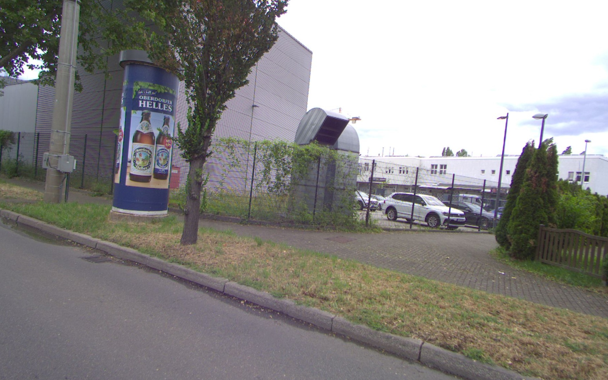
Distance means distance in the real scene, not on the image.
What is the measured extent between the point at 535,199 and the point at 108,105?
2154 cm

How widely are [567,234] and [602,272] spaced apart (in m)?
1.20

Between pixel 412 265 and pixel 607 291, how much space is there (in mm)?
3900

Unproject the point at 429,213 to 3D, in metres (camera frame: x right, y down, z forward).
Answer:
(5.51, 1.01, 15.10)

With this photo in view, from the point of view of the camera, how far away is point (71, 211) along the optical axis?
923cm

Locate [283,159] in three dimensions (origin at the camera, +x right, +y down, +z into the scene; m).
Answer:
(-0.72, -0.97, 11.53)

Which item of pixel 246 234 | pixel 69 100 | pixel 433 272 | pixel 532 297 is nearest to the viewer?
pixel 532 297

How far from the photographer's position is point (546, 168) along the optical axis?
977 cm

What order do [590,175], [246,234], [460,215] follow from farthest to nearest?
[590,175], [460,215], [246,234]

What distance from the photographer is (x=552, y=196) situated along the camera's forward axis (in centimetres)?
967

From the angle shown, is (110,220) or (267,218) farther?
(267,218)

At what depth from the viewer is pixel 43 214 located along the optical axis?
836cm

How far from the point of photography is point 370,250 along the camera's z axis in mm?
9281

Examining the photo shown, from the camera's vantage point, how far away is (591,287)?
24.3 feet

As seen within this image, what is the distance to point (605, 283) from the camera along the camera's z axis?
7530 mm

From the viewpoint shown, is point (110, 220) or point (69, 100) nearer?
point (110, 220)

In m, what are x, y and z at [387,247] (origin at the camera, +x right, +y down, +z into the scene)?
(2.44, 1.64, 10.01)

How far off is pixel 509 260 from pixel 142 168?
34.0 feet

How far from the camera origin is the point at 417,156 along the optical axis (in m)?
80.4

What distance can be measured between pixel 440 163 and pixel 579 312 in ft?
242

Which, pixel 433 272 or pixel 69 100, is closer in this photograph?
pixel 433 272

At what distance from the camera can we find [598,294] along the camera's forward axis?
6.99 m

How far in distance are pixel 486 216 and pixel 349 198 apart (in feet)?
37.6
